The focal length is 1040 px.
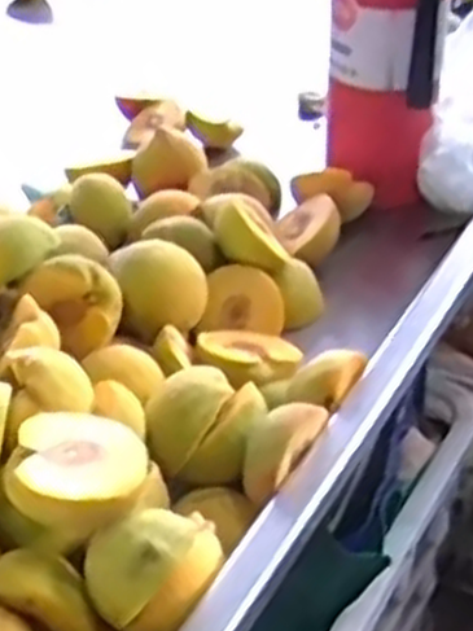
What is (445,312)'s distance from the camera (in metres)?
0.649

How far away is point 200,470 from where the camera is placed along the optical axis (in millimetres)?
544

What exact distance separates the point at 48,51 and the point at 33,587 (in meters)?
0.850

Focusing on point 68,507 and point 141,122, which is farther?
point 141,122

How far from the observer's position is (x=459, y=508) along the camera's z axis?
38.10 inches

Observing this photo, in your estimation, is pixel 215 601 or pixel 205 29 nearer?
pixel 215 601

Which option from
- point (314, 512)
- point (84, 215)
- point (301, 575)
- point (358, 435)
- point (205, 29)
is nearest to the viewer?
point (314, 512)

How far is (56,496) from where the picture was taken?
1.442ft

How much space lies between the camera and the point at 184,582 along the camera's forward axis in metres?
0.459

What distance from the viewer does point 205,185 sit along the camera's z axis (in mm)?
786

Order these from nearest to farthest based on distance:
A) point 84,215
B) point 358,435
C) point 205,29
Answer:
point 358,435 < point 84,215 < point 205,29

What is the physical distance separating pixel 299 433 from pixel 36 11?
824mm

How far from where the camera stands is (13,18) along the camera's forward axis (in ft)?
3.905

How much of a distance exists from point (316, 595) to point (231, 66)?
665mm

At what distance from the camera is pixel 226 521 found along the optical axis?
51.8 centimetres

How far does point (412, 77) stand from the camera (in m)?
0.740

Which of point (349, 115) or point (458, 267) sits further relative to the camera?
point (349, 115)

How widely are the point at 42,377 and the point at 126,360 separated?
0.087 metres

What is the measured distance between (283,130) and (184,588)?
1.982ft

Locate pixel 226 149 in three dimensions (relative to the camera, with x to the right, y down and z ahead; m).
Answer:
(-0.009, -0.140, 0.873)

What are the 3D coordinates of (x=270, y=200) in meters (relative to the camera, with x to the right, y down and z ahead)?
(0.026, -0.088, 0.796)

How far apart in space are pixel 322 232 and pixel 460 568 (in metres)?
0.441

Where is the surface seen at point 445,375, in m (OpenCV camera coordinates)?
(0.171, 0.049, 0.852)
